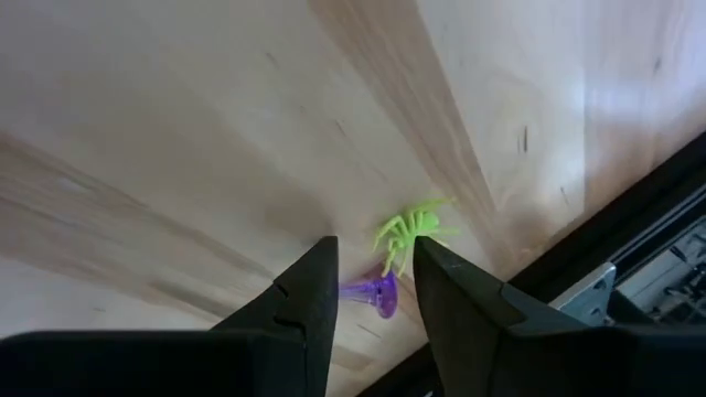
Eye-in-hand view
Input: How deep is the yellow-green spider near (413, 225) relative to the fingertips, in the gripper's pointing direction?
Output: 1.4 cm
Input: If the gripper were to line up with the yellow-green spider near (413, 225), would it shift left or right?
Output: right
